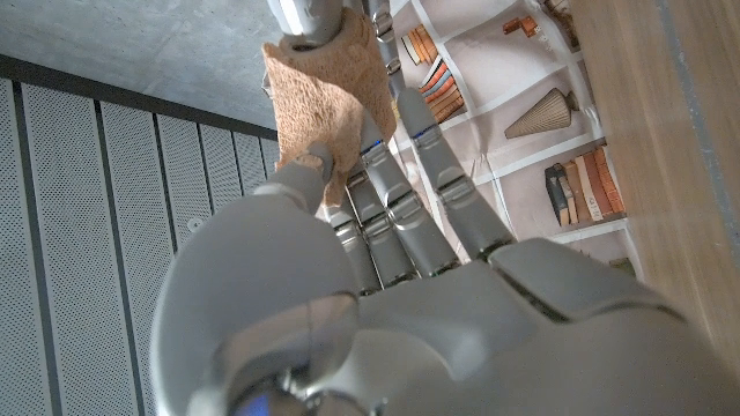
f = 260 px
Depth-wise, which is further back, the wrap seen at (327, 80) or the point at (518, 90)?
the point at (518, 90)

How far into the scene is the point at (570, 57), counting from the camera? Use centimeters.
52.6 centimeters

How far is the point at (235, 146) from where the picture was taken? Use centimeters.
158.2 centimeters

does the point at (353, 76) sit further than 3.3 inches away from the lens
yes

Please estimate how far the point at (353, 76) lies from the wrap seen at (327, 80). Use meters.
0.013 meters

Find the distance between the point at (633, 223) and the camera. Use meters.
0.476 meters

